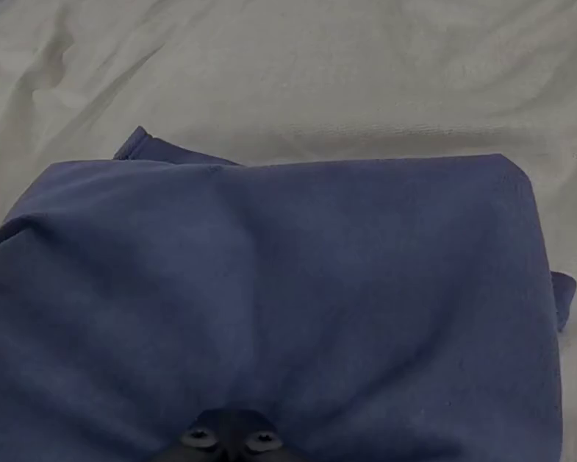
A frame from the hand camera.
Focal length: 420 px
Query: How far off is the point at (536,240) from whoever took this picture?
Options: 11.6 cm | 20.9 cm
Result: 11.6 cm
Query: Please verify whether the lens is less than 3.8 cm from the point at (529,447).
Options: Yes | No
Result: No
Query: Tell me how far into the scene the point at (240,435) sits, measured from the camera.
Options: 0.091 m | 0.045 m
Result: 0.091 m
